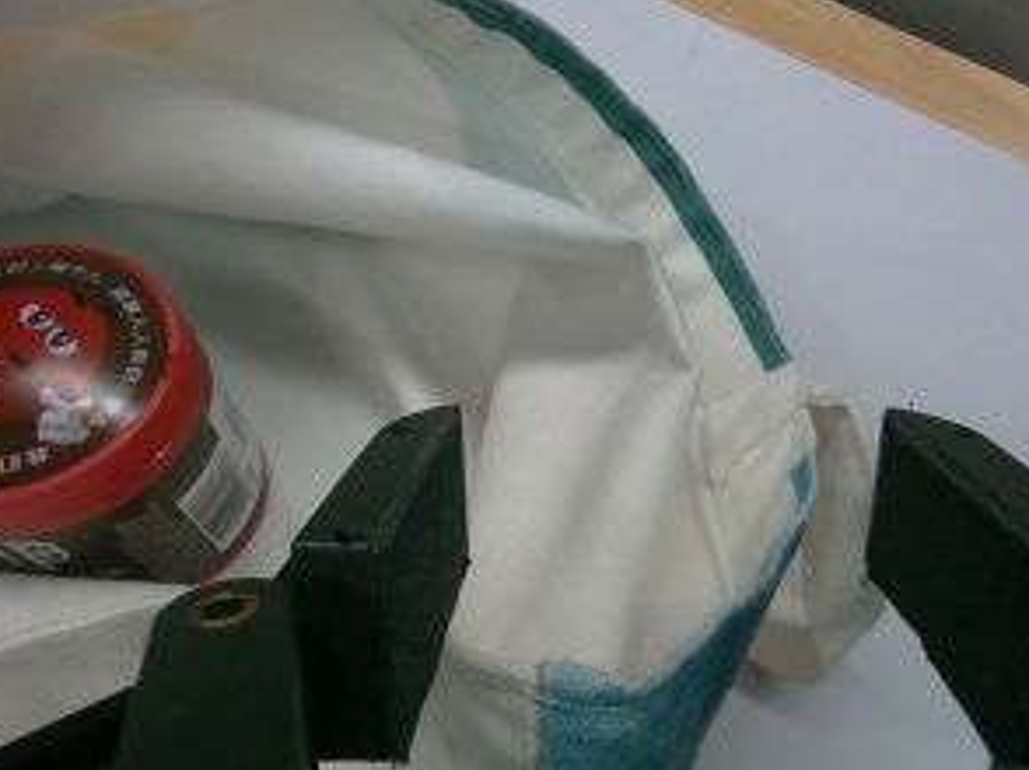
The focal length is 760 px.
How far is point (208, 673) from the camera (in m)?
0.057
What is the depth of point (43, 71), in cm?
18.8
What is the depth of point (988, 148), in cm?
34.5
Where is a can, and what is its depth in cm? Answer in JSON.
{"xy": [57, 435], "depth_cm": 14.8}
